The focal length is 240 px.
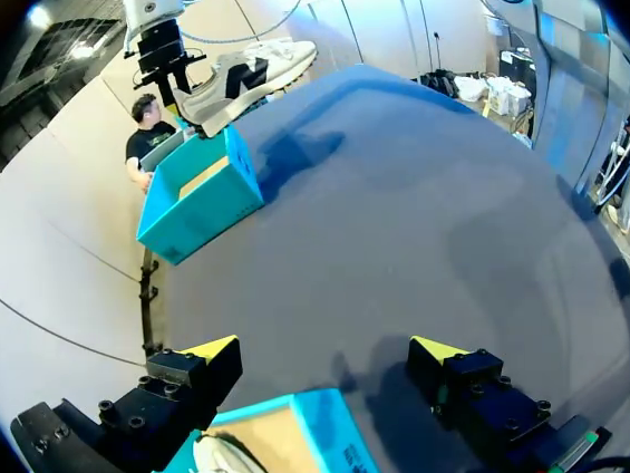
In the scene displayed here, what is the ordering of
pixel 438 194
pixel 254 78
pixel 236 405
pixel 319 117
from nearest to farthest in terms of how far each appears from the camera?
pixel 236 405, pixel 254 78, pixel 438 194, pixel 319 117

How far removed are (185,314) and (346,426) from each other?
0.409 m

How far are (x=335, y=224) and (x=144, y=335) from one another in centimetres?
195.1

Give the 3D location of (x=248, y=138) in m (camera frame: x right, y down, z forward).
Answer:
(-0.245, -0.356, 0.784)

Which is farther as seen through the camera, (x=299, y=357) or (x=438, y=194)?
(x=438, y=194)

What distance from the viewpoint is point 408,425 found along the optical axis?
219 millimetres

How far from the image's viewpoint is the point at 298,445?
9.50 inches

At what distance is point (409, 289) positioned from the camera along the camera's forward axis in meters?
0.326

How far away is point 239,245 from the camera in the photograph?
0.497m

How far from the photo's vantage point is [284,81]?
35.8cm

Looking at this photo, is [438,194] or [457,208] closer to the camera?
[457,208]

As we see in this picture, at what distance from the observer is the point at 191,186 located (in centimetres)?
74.2

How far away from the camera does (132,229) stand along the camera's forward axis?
6.381 ft

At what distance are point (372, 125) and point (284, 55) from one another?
322mm

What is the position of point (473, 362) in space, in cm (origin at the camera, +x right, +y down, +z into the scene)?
(5.8, 4.5, 6.3)

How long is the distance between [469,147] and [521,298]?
1.156 ft

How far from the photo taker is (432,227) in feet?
1.200

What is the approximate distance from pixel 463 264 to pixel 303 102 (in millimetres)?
802

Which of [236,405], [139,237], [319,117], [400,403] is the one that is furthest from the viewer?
[319,117]

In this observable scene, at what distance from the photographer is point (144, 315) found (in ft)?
5.155

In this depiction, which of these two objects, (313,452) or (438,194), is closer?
(313,452)

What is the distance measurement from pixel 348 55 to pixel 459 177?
2.089 meters

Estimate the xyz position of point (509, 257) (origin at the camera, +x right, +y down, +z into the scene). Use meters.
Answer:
(0.312, 0.028, 0.285)
